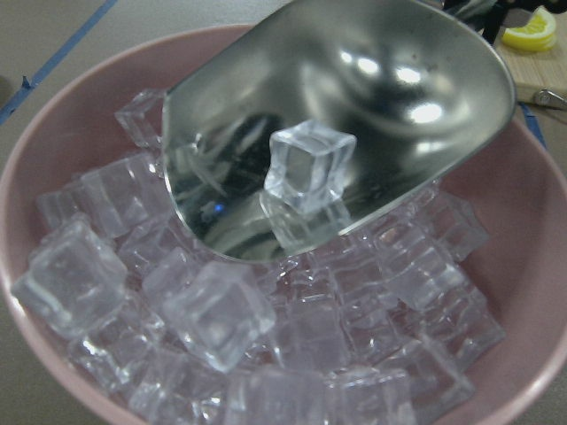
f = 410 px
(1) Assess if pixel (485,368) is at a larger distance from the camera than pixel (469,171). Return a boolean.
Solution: False
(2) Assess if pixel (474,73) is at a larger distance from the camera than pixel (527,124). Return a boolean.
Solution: False
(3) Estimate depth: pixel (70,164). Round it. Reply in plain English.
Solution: Pixel (70,164) sits about 7 in away.
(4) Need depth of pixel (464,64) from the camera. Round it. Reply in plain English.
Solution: Somewhere near 7 in.
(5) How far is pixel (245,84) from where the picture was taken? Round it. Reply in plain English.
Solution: Its depth is about 7 in.
